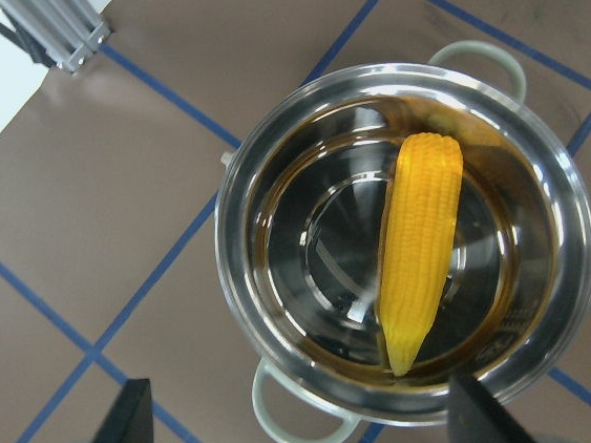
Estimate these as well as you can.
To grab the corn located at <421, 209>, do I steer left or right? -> Right.
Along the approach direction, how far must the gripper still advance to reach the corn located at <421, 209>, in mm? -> 199 mm.
